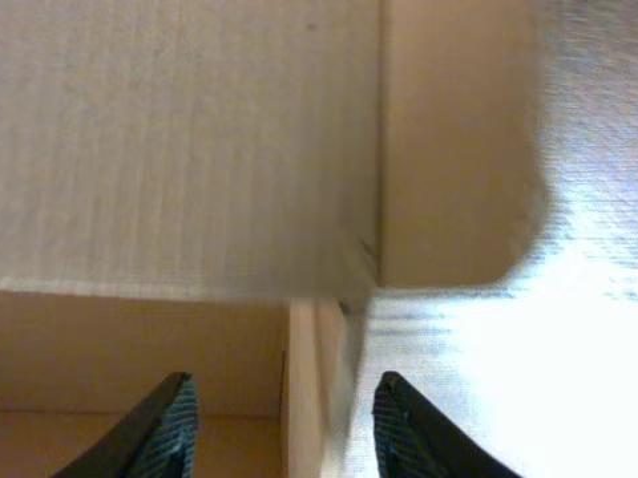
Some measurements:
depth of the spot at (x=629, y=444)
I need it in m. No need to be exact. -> 0.25 meters
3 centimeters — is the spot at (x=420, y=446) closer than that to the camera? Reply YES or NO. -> NO
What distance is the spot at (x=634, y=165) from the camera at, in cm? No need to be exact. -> 18 centimeters
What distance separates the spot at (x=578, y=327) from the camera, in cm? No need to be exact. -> 21 centimeters
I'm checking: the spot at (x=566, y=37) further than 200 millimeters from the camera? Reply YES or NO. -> NO
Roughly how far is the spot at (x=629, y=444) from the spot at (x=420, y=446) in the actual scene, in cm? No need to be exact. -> 25 centimeters
